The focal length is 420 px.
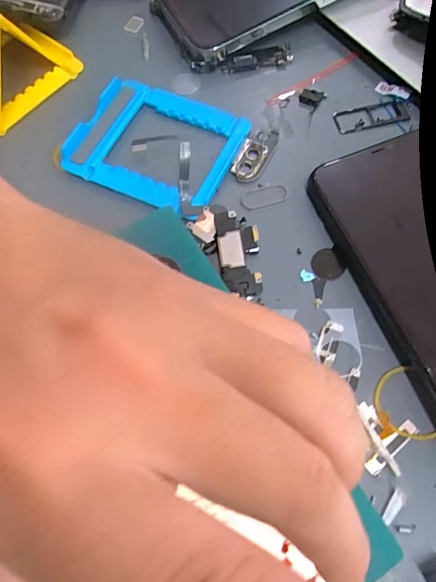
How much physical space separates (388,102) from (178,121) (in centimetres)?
11.9

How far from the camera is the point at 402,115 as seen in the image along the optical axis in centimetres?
22.9

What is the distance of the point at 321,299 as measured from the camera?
0.630 feet

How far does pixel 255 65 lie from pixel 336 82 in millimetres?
49

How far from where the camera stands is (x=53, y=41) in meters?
0.253

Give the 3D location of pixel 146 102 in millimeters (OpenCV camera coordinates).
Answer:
(-40, -106, 236)

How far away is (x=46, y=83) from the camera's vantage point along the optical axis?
0.807 ft

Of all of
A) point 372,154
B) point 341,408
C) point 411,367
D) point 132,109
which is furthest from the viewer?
point 132,109

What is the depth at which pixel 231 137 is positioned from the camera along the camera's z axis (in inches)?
8.88

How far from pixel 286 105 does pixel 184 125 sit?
0.194ft

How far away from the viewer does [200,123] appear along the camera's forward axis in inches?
9.08

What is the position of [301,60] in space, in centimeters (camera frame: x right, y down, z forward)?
(5.0, -13.7, 24.8)

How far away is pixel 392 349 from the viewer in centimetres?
18.2

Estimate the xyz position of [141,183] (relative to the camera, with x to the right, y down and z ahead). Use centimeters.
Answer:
(-3.9, -5.5, 21.4)

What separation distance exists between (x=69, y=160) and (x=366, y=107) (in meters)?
0.166

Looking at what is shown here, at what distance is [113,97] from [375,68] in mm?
151

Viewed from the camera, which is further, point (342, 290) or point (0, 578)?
point (342, 290)

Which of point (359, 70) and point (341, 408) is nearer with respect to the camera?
point (341, 408)

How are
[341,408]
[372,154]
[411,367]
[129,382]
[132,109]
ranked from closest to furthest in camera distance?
[129,382], [341,408], [411,367], [372,154], [132,109]

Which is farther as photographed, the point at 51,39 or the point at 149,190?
the point at 51,39

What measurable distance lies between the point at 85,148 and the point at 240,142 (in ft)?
0.270

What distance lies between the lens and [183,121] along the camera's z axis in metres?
0.232

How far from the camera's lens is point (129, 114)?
0.759ft
